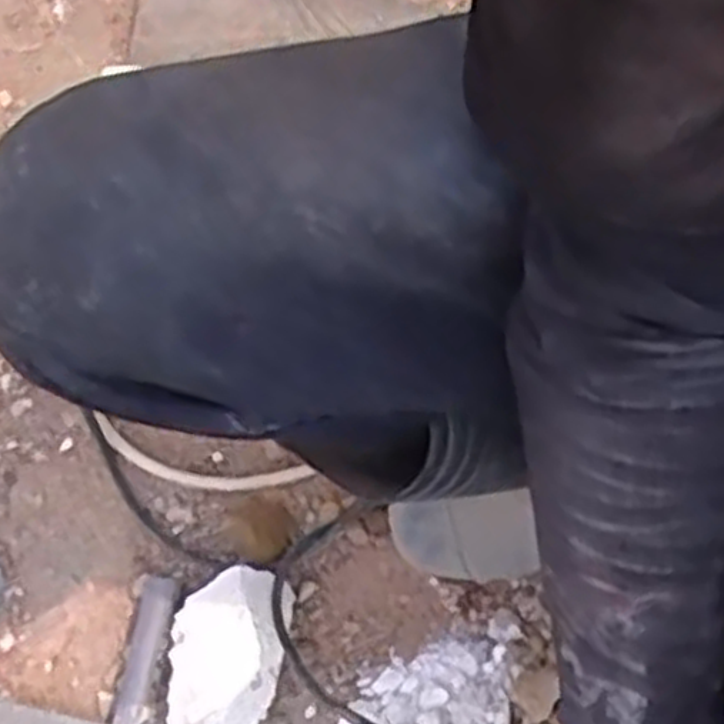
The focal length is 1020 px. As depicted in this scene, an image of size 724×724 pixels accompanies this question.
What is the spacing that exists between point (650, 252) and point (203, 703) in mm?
446

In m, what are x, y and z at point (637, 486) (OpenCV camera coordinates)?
(0.092, 0.041, 0.339)

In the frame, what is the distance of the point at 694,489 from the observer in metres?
0.343

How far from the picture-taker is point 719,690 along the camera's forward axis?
0.352m

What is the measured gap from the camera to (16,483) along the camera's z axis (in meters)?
0.722

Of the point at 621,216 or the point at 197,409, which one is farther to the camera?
the point at 197,409

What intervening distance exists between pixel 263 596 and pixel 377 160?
0.363 m

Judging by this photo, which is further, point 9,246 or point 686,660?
point 686,660

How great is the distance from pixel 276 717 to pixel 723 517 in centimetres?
38.9

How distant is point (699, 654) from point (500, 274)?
149 mm

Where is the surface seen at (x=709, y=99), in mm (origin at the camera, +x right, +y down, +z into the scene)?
(80, -60, 232)

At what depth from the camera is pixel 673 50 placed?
0.729ft

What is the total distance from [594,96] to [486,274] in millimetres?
120

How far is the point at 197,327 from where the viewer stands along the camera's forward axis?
1.070 ft

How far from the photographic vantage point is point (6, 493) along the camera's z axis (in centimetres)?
72.2

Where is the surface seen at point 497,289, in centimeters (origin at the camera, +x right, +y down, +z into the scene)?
(4.9, -2.6, 36.4)

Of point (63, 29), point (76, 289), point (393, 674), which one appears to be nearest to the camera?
point (76, 289)

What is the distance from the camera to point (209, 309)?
32.4cm

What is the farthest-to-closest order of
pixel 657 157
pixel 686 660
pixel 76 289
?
pixel 686 660 > pixel 76 289 > pixel 657 157

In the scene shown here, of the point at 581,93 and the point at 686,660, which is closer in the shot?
the point at 581,93

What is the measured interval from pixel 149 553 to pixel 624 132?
53.2cm

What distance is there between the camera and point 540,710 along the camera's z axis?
0.608 m

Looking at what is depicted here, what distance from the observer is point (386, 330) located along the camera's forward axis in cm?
34.5
